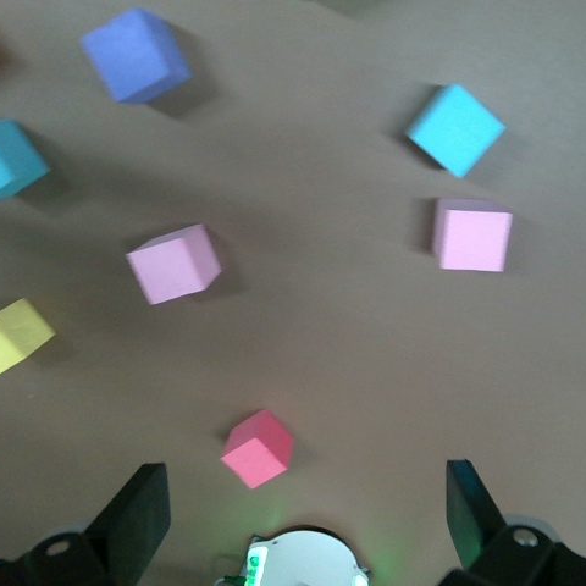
[request] Does the pink cube at (259, 446) show up to the right of the hand in the frame? True or false?
[reply] false
[request] To close up the space between the gripper and the pink block at (175, 265), which way should the gripper move sideways?
[reply] left
[request] The pink block at (175, 265) is fixed in place; which horizontal direction should the blue block at (454, 128) be shifted to reach it?
[reply] left
[request] To place the pink cube at (259, 446) at the blue block at (454, 128), would a person move it down or up in the picture?
[reply] up
[request] For the pink block at (175, 265) to reach the pink cube at (259, 446), which vertical direction in the image does it need to move?
[reply] down
